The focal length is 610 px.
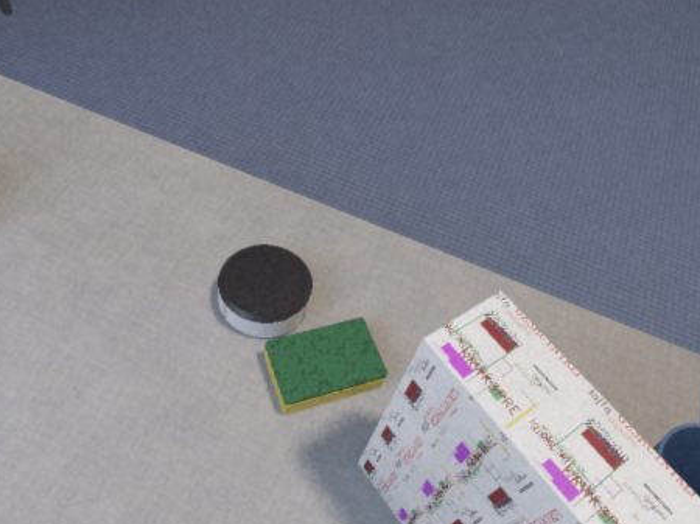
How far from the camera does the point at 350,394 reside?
51.8 cm

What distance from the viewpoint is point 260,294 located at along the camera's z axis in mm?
530

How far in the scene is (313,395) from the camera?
49.0 cm

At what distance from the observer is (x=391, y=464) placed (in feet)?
1.412

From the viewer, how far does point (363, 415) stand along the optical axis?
20.28 inches

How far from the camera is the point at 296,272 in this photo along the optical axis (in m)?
0.549

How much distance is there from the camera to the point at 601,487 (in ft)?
0.935

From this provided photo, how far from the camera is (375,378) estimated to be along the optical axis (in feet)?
1.669

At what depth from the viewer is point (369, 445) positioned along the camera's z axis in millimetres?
450
